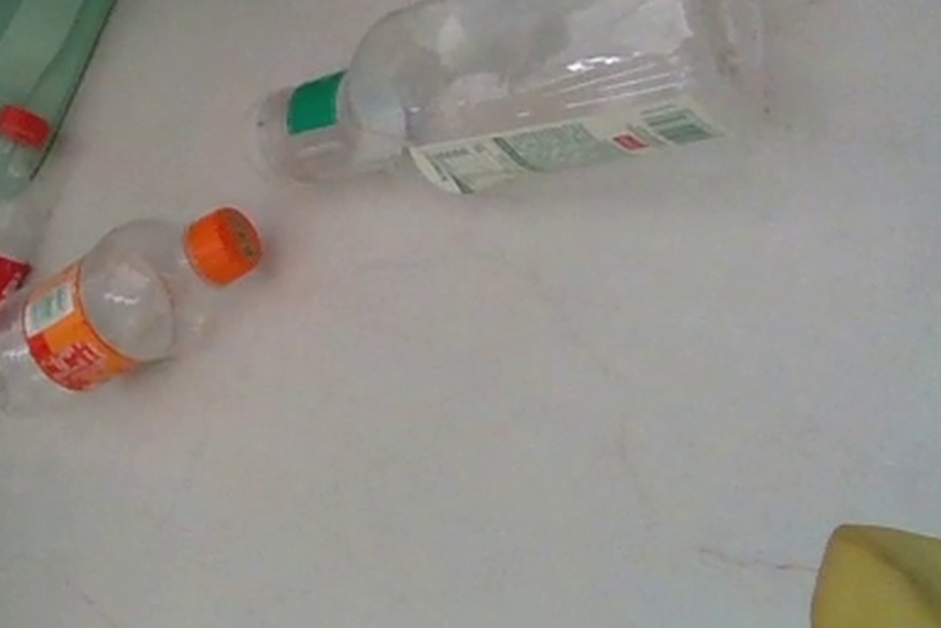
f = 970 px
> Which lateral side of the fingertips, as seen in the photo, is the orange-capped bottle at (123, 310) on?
left
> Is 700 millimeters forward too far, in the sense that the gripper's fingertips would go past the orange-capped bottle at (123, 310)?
Yep
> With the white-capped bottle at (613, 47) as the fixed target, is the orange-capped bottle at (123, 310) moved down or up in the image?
up
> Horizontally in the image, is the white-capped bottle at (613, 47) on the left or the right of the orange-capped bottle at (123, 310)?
right
